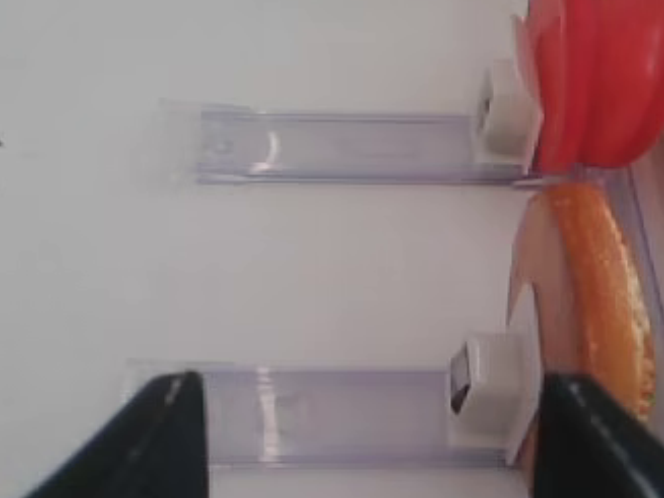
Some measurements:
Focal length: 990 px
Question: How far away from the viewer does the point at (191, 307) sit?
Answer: 13.9 inches.

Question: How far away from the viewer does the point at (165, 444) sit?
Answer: 3.9 inches.

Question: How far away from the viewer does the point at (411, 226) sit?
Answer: 14.7 inches.

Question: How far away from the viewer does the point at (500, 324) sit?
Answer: 13.9 inches.

